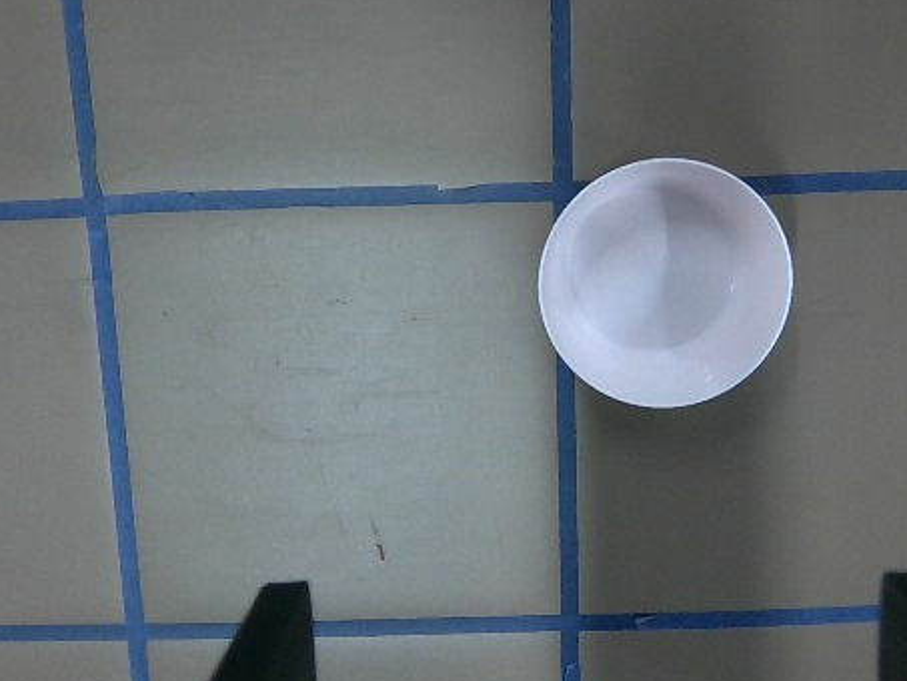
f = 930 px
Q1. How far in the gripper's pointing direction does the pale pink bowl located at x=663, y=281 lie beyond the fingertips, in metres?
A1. The pale pink bowl located at x=663, y=281: 0.321 m.

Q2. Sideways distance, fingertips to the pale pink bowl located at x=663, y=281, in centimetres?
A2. Looks like 6.3 cm right.

